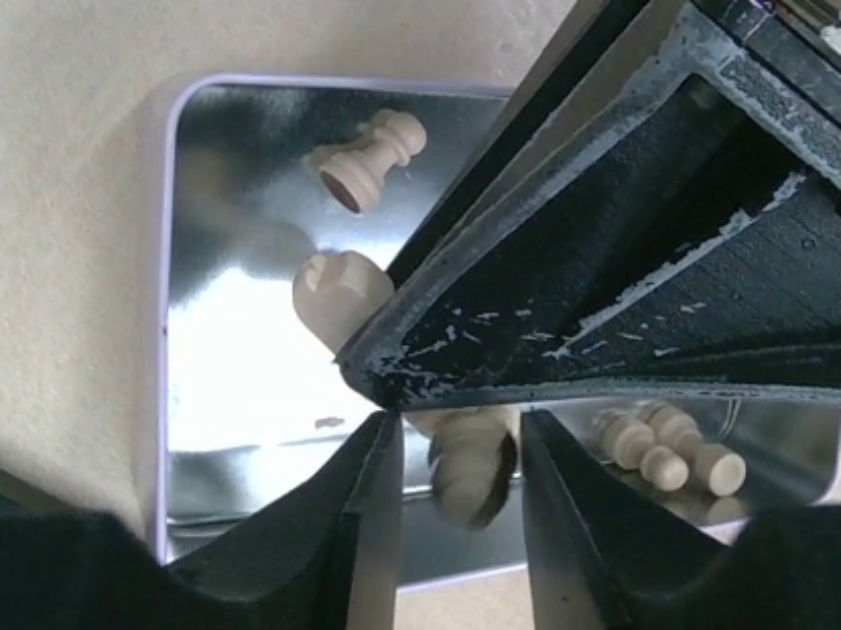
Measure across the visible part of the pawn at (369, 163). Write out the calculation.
True size ≈ 2.9 cm
Edges: (336, 197), (415, 118)
Size in the image = √((415 − 336)² + (197 − 118)²) = 112 px
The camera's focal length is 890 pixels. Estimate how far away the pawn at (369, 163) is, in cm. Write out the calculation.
Depth = focal length × true size ÷ size in the image = 890 × 2.9 ÷ 112 = 23.0 cm
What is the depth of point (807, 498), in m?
0.253
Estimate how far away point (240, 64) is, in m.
0.217
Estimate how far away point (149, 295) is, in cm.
21.2
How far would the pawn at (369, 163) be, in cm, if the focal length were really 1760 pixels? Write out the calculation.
Depth = focal length × true size ÷ size in the image = 1760 × 2.9 ÷ 112 = 45.6 cm
